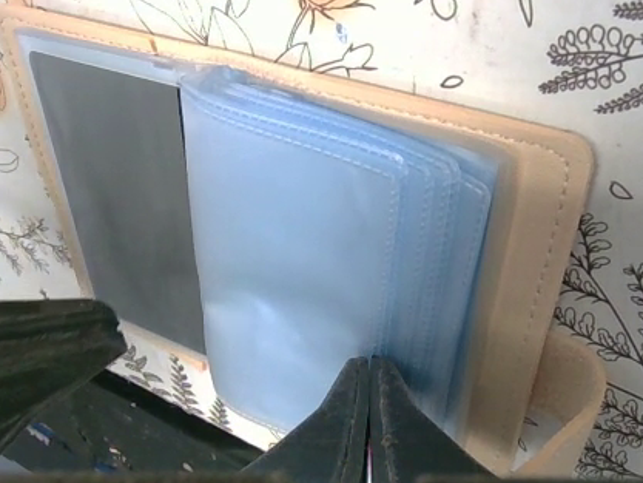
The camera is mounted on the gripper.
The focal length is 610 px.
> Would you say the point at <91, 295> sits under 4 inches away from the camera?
no
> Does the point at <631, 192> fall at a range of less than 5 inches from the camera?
yes
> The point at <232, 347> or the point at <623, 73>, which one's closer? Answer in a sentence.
Between the point at <623, 73> and the point at <232, 347>, the one more in the foreground is the point at <623, 73>.
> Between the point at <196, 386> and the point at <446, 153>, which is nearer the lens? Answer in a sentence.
Of the two, the point at <446, 153> and the point at <196, 386>, the one nearest the camera is the point at <446, 153>.
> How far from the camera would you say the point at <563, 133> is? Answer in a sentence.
Measured from the camera, the point at <563, 133> is 4.1 inches away.
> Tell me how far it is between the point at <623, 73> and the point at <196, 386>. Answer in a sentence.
distance from the point at <623, 73> to the point at <196, 386> is roughly 6.8 inches
